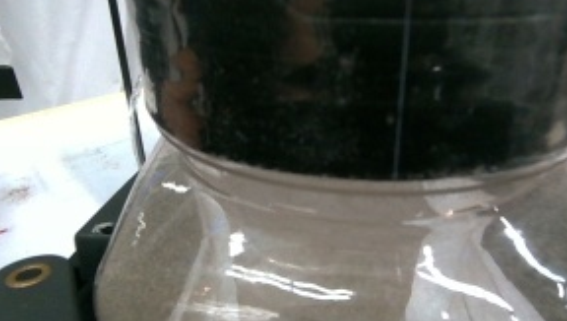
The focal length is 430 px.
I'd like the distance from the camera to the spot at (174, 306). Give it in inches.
Approximately 1.9 inches

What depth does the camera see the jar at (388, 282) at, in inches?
Approximately 1.9 inches

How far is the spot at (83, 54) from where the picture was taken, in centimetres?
Approximately 170.3 centimetres

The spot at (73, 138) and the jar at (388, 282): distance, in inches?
Approximately 18.6 inches

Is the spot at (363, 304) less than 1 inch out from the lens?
No

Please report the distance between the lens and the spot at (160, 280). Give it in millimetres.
Approximately 52 millimetres

